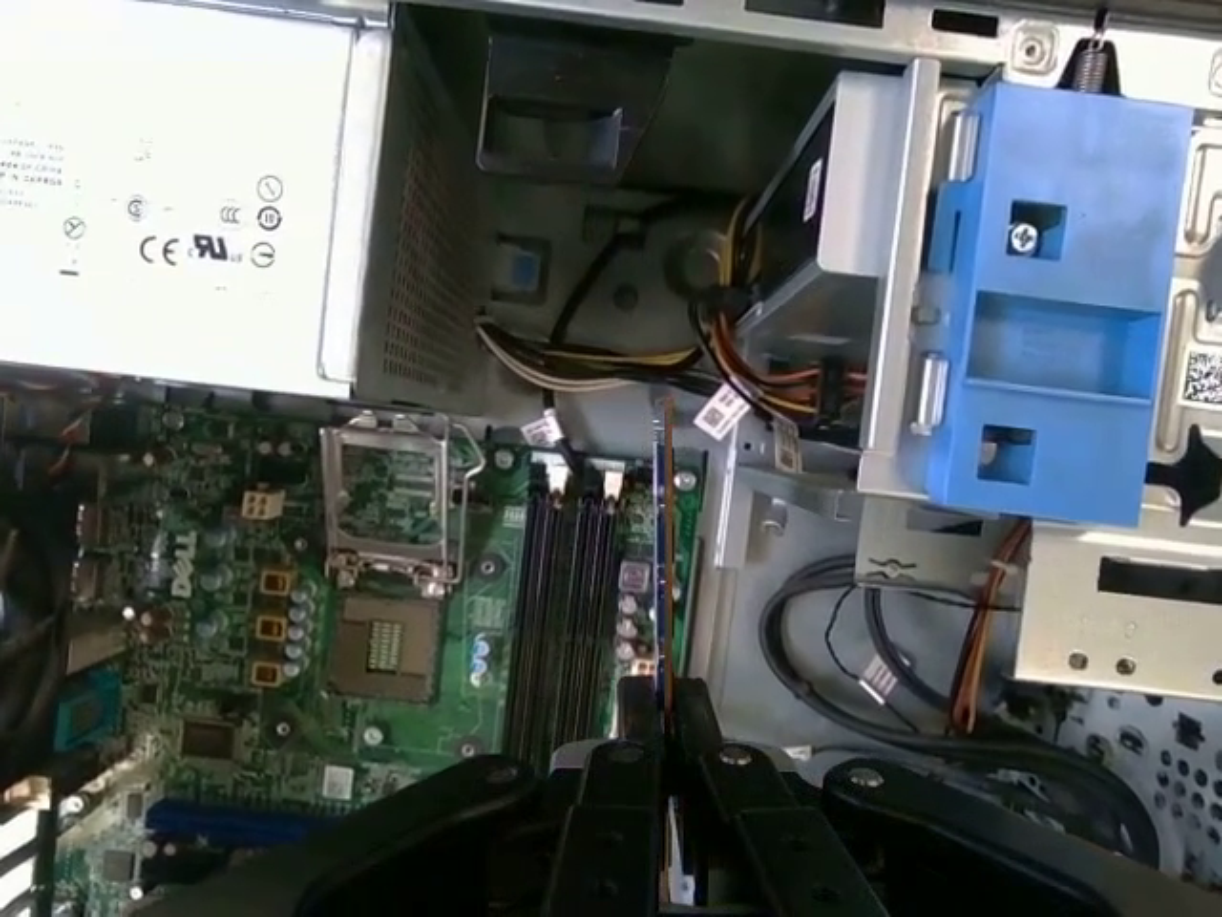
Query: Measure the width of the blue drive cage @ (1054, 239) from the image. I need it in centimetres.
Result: I'd estimate 4.5 centimetres.
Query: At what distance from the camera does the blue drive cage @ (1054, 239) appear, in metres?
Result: About 0.146 metres.
